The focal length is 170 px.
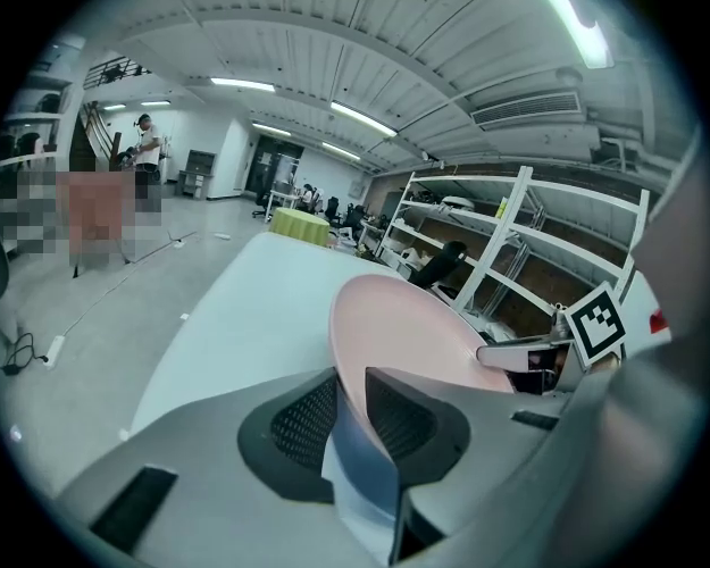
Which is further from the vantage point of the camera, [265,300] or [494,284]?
[494,284]

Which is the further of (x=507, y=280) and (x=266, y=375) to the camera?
(x=507, y=280)

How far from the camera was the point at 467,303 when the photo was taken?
148.5 centimetres

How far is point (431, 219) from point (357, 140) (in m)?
3.436

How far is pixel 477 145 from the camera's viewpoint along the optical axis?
203.2cm

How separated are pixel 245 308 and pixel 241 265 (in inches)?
5.89

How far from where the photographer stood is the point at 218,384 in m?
0.134

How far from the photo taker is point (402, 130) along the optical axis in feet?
8.816

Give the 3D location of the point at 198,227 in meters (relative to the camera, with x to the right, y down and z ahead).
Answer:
(-2.534, -0.902, 2.117)

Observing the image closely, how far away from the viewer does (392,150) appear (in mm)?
3911

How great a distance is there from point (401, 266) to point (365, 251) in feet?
2.767

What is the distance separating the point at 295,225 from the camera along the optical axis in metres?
1.536

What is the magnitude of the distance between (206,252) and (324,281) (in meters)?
2.173

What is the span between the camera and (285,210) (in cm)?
166.0

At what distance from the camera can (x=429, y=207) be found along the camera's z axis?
2018 millimetres

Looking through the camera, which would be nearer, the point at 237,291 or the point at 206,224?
the point at 237,291

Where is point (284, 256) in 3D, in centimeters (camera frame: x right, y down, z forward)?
(-20.4, -8.0, 47.2)
